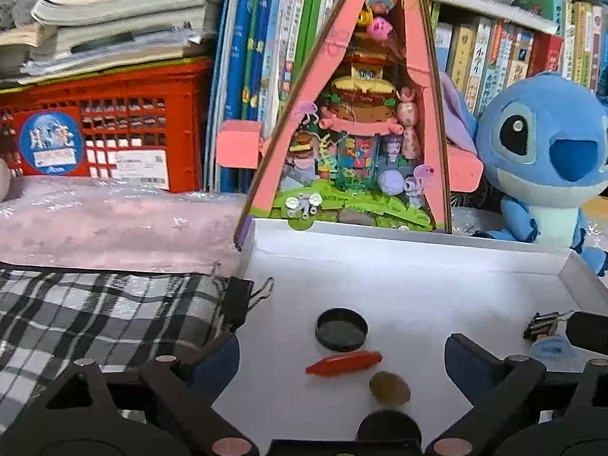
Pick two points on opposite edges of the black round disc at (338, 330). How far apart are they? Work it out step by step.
Actual span ≈ 3.3 cm
Edge pixels: (315, 330), (367, 330)
Span in the image = 367 - 315 = 52 px
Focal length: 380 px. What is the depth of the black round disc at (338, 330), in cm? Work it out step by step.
Distance from the camera = focal length × actual span / span in the image = 380 × 3.3 / 52 = 24.1 cm
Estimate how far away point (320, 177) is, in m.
0.290
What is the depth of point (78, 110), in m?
0.295
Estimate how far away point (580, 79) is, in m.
0.386
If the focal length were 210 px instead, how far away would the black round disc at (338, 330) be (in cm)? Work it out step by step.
Distance from the camera = focal length × actual span / span in the image = 210 × 3.3 / 52 = 13.3 cm
